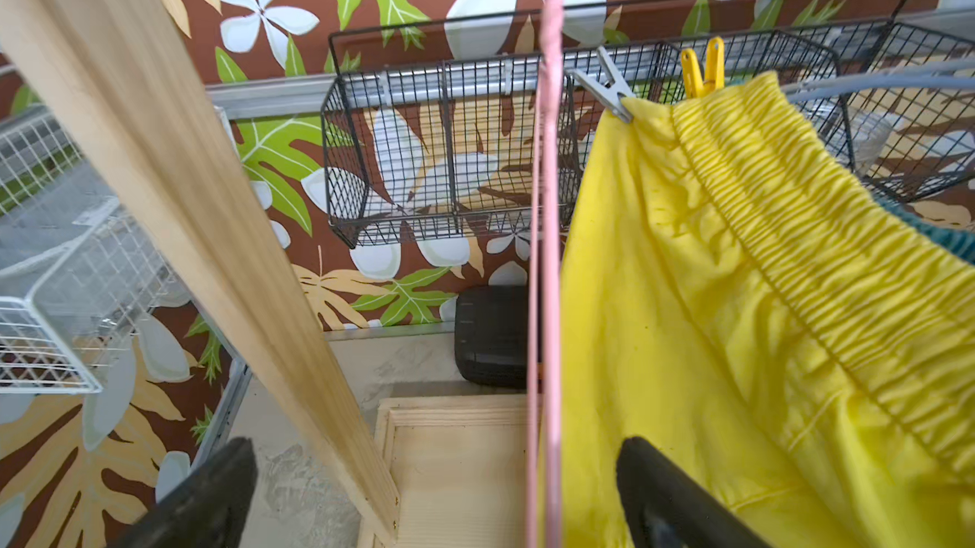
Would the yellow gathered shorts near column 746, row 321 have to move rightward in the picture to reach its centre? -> No
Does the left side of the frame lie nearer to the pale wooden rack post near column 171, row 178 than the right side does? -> Yes
